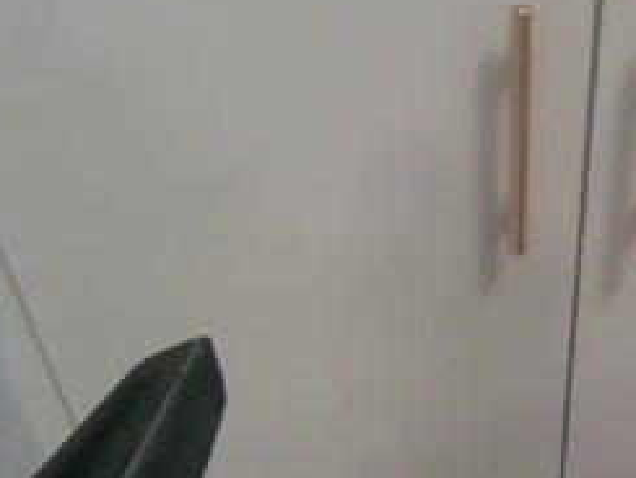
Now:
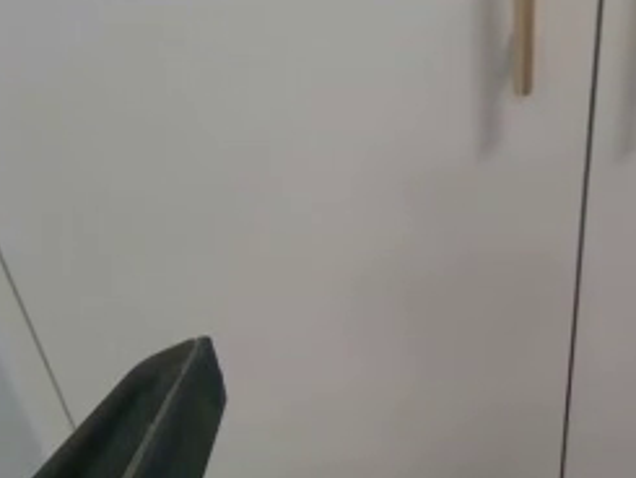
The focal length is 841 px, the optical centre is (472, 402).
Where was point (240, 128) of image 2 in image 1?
[266, 268]
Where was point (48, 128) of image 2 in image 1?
[95, 265]
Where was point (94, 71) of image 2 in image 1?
[138, 221]
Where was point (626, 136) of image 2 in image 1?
[609, 278]
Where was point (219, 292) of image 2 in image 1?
[245, 399]
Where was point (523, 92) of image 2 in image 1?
[516, 248]
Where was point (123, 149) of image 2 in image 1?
[161, 283]
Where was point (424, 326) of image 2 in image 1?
[429, 428]
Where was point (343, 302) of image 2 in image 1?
[357, 408]
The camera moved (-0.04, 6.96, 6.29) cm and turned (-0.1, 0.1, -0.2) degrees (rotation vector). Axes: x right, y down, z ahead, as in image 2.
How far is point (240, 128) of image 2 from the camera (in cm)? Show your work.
Same point in image 1: (266, 268)
Lens distortion: small
Corrected for the turn = (266, 268) rotated by (0.1, -0.1, 0.2) degrees = (265, 266)
Parallax in y = 266 - 128 = 138 px
Pixels from centre = 266 - 402 = -136 px
Depth = (focal length * move down - pixels from centre * move ahead) / parallax = (841 * 6.96 - (-136) * 6.29) / 138 = (5853.36 - (-855.44)) / 138 = 6708.8 / 138 = 48.6 cm
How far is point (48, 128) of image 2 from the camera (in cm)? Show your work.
Same point in image 1: (95, 265)
Lens distortion: small
Corrected for the turn = (95, 265) rotated by (0.1, -0.1, 0.2) degrees = (94, 262)
Parallax in y = 262 - 128 = 134 px
Pixels from centre = 262 - 402 = -140 px
Depth = (focal length * move down - pixels from centre * move ahead) / parallax = (841 * 6.96 - (-140) * 6.29) / 134 = (5853.36 - (-880.6)) / 134 = 6733.96 / 134 = 50.3 cm
